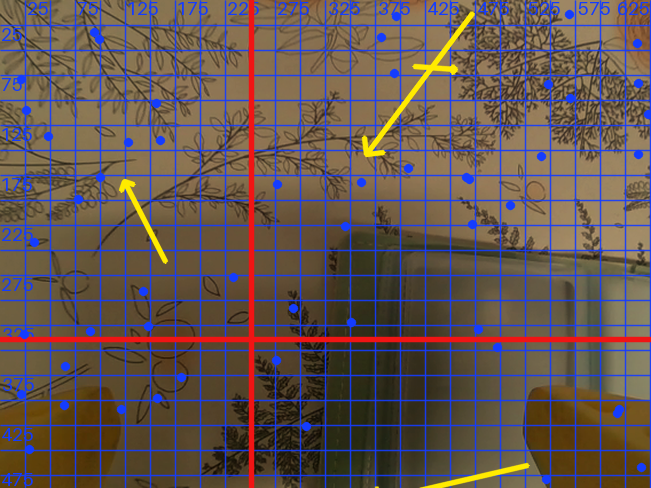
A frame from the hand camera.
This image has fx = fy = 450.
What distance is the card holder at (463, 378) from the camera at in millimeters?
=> 130 millimetres
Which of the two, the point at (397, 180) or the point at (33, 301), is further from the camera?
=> the point at (397, 180)
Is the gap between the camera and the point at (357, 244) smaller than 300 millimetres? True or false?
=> true
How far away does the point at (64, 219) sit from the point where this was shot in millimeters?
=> 125 millimetres
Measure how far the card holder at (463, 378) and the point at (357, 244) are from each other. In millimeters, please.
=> 50 millimetres
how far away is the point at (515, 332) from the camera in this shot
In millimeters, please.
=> 131 millimetres
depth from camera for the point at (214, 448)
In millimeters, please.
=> 123 millimetres
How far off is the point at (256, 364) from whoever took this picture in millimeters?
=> 128 millimetres
